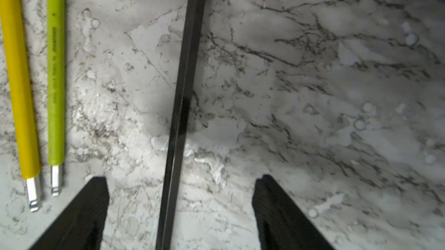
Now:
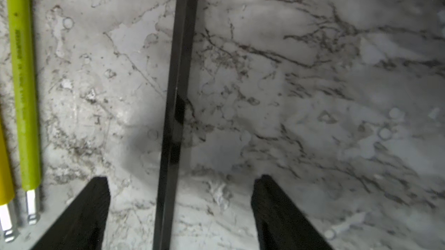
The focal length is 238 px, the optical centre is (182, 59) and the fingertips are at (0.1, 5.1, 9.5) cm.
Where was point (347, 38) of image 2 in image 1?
[327, 43]
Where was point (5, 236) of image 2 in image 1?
[30, 206]
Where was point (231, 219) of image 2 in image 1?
[228, 197]
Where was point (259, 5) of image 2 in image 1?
[255, 13]
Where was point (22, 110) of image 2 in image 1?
[53, 95]
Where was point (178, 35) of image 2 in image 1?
[187, 36]
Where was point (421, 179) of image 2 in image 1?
[391, 165]
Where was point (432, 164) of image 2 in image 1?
[399, 152]
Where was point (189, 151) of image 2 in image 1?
[193, 135]
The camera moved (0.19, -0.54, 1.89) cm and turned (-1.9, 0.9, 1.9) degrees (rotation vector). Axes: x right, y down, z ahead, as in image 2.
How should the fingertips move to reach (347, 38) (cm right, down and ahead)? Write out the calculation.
Same point in image 1: (327, 43)
Lens distortion: small
With the camera's turn undone = (327, 43) rotated by (1.9, -0.9, -1.9) degrees = (322, 31)
Disparity in x = 322 - 347 = -25 px
Pixels from centre = 322 - 182 = 140 px
Depth = (focal length · move right - pixels from centre · move ahead) / disparity = (238 · 0.19 - 140 · 1.89) / (-25) = (45.22 - 264.6) / (-25) = -219.38 / (-25) = 8.8 cm
Right of the camera = (x - centre x) · depth / focal length = (347 - 182) · 8.8 / 238 = 6.1 cm
Down from the camera = (y - centre y) · depth / focal length = (38 - 59) · 8.8 / 238 = -0.8 cm
Offset = (right, down, depth) - fingertips = (6.1, -0.8, 8.8) - (0.1, 5.1, 9.5) = (6.0, -5.9, -0.7) cm
Between the fingers? no
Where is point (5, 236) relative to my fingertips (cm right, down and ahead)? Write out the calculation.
Same point in image 1: (30, 206)
Lens distortion: small
With the camera's turn undone = (30, 206) rotated by (1.9, -0.9, -1.9) degrees = (33, 202)
Disparity in y = 202 - 236 = -34 px
Pixels from centre = 202 - 59 = 143 px
Depth = (focal length · move down - pixels from centre · move ahead) / disparity = (238 · (-0.54) - 143 · 1.89) / (-34) = (-128.52 - 270.27) / (-34) = -398.79 / (-34) = 11.7 cm
Right of the camera ≈ -8.7 cm
Down from the camera ≈ 8.1 cm
Offset = (right, down, depth) - fingertips = (-8.7, 8.1, 11.7) - (0.1, 5.1, 9.5) = (-8.8, 3.0, 2.2) cm
Between the fingers? no
